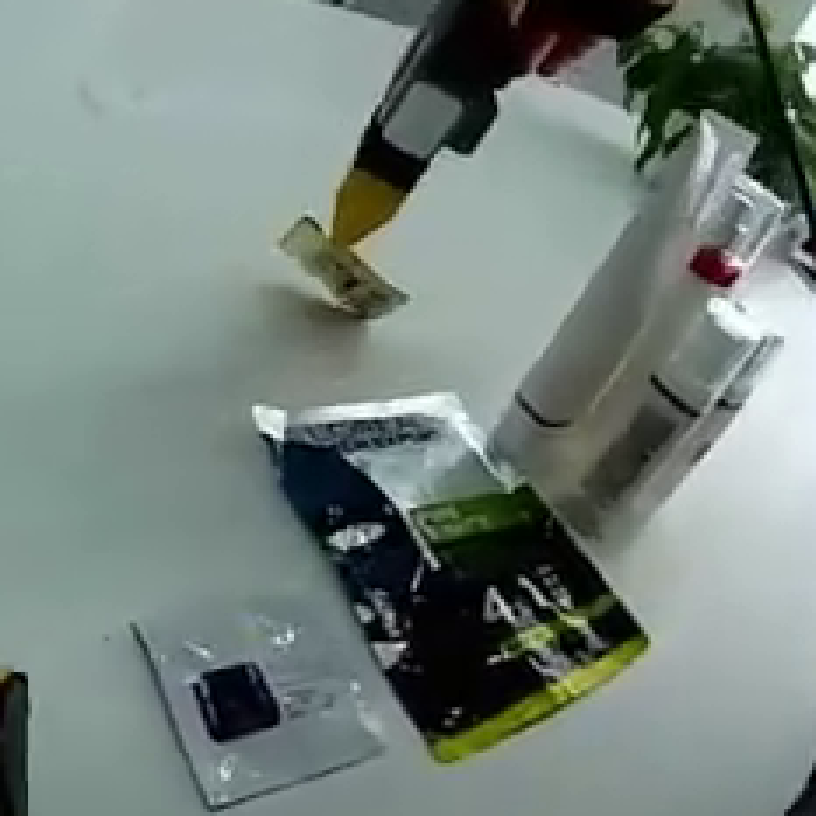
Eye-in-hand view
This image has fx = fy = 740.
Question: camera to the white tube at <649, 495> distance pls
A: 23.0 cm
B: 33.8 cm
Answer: B

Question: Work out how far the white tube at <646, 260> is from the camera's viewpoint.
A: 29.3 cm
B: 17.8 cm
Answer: A

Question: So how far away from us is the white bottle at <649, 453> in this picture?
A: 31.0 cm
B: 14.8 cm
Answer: A

